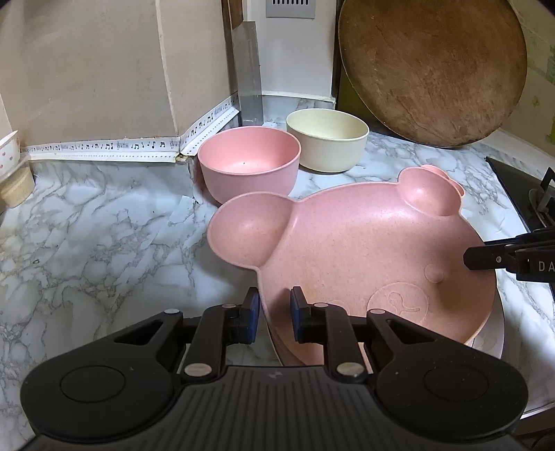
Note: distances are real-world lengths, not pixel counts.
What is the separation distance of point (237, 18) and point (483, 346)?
18.30 inches

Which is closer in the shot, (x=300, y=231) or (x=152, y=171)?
(x=300, y=231)

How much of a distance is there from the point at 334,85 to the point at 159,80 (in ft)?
1.01

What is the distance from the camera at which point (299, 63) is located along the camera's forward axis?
0.37m

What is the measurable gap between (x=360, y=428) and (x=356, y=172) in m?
0.34

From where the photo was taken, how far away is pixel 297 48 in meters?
0.35

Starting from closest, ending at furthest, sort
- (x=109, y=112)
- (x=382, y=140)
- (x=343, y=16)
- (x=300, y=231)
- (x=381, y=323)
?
1. (x=381, y=323)
2. (x=300, y=231)
3. (x=109, y=112)
4. (x=343, y=16)
5. (x=382, y=140)

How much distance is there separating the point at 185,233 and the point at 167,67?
0.567 ft

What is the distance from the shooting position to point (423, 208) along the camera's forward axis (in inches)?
8.52

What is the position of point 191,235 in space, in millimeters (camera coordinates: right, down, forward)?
(-85, 4, 258)

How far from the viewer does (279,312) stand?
14.8 centimetres

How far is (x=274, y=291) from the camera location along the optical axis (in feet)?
0.52

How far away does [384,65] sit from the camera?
1.072 feet

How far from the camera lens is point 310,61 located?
36.6 centimetres

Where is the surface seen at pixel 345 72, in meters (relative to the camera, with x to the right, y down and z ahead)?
(0.115, -0.257, 0.354)

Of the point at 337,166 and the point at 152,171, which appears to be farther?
the point at 337,166

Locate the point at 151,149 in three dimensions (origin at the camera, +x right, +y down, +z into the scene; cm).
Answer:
(-14.6, -9.6, 27.2)

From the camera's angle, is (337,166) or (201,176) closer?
(201,176)

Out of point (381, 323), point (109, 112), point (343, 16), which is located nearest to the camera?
point (381, 323)

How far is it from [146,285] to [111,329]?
5.4 cm

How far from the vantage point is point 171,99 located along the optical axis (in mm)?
226

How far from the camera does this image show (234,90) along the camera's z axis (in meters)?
0.36

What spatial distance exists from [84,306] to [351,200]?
0.27 metres
